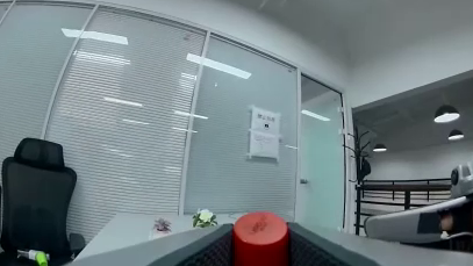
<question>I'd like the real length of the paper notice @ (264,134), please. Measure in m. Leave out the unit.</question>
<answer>0.45</answer>
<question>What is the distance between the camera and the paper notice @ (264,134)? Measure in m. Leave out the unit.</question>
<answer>1.63</answer>
